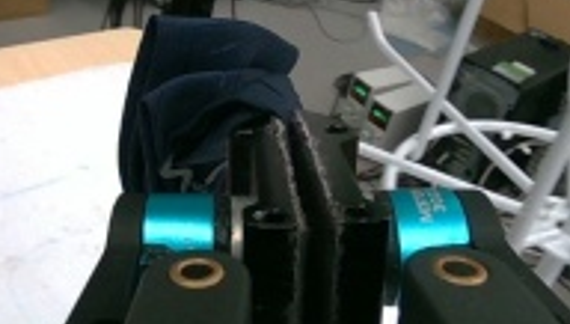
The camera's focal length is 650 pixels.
**Question:** What's the distance to pixel <547, 25> from the camera position, in centimetres? No need to be exact. Say it as you would aloud.
**Answer:** two hundred fifty-one centimetres

**Question:** What's the distance to pixel <342, 40> from the camera position, in centimetres? No need to be exact. Say it as you would aloud.
**Answer:** two hundred forty-eight centimetres

**Question:** What's the distance to pixel <544, 22> from the camera position, in centimetres? No need to be exact. Say it as you would aloud.
**Answer:** two hundred fifty-two centimetres

**Question:** What's the distance to pixel <322, 269> from the camera position, in centimetres? No need to be exact. Say it as you would aloud.
**Answer:** nine centimetres

**Question:** What's the distance to pixel <298, 254> from the camera position, in centimetres? No need to be exact. Say it as you would aloud.
**Answer:** eight centimetres

**Question:** What's the distance to pixel <532, 310> from the camera position, in centimetres? No need to be exact. Say it as you would aloud.
**Answer:** seven centimetres

**Question:** Depth reading at pixel <120, 105>, in centimetres? No need to be exact. Say it as you would aloud.
**Answer:** fifty-four centimetres

**Question:** What's the straight distance from pixel <532, 310> over to pixel <322, 269>, in centimetres? No need to be exact. Say it as you would aloud.
**Answer:** three centimetres

